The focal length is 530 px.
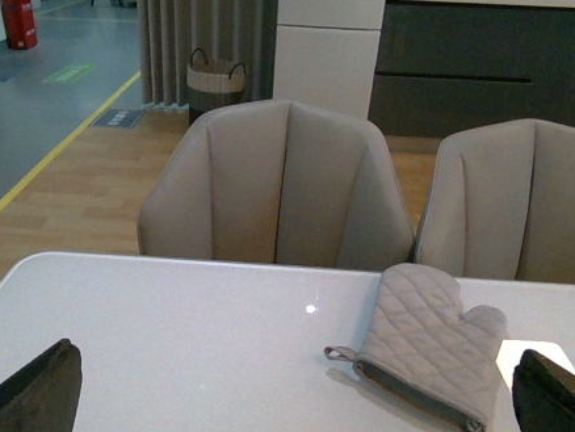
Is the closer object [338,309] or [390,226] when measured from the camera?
[338,309]

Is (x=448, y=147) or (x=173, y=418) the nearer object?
(x=173, y=418)

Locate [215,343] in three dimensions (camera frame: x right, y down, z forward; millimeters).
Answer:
(-86, 154, 620)

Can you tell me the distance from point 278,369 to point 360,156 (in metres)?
0.427

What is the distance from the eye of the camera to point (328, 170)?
0.900 meters

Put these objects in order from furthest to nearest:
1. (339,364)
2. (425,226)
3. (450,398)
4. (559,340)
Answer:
(425,226), (559,340), (339,364), (450,398)

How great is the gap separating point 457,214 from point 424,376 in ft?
1.322

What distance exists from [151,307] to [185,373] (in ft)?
0.438

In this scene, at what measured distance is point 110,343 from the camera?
607mm

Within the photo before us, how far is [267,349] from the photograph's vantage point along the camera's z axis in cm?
61.6

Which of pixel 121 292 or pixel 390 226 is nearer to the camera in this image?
pixel 121 292

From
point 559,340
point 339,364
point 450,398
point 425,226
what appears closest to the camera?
point 450,398

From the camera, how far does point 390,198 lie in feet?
2.870

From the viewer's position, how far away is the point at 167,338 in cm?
62.2

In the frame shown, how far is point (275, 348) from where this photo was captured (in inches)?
24.37

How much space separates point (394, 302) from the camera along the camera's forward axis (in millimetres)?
667

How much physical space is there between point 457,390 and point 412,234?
38.2 cm

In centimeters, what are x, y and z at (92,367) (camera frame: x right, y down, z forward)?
(-22.1, 17.1, 56.9)

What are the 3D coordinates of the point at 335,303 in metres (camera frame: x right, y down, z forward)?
(0.064, 0.119, 0.710)

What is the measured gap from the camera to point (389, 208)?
2.860 feet

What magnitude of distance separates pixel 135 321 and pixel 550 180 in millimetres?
709

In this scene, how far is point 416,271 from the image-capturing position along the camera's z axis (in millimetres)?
744

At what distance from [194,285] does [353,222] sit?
313mm
